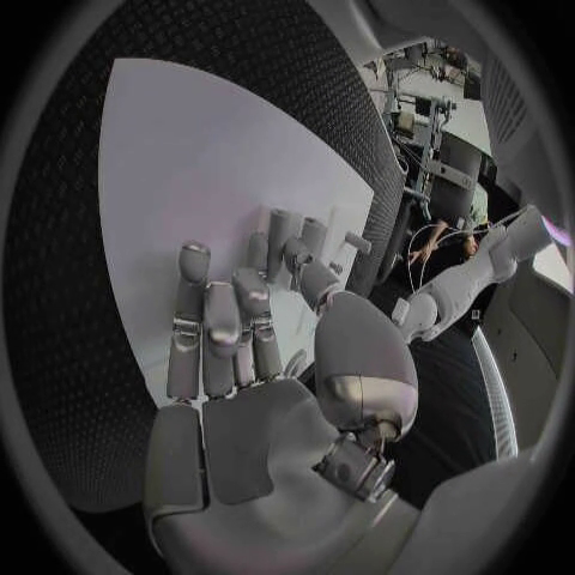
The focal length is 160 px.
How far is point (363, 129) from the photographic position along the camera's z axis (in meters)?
0.18

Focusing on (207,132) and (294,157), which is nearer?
(207,132)

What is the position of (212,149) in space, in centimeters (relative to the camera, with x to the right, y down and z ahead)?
(-4.5, -7.1, 8.3)

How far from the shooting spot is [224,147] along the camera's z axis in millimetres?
87

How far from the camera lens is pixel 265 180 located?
11.8cm

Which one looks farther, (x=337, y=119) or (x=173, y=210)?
(x=337, y=119)

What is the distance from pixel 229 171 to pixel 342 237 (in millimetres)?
199

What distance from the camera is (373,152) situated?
0.23 m

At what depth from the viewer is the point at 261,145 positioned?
103mm

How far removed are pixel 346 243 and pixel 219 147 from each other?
9.49 inches

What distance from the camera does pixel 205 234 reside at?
10.3 cm

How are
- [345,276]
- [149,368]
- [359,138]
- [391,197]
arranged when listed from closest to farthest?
[149,368]
[359,138]
[345,276]
[391,197]

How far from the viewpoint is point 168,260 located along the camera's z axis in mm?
91

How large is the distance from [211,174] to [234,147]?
2.2 cm

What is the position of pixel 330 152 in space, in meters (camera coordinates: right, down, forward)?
(0.053, -0.122, 0.154)

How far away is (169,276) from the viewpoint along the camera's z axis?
0.10m

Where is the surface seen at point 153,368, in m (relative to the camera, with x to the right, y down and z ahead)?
(-0.113, 0.058, 0.106)

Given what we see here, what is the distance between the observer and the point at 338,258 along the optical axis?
263 mm

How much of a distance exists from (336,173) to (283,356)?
24.1 cm

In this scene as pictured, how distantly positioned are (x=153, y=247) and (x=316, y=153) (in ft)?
0.52

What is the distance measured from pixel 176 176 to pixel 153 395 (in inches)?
6.14

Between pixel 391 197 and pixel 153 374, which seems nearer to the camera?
pixel 153 374

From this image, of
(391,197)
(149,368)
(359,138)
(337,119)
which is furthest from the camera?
(391,197)
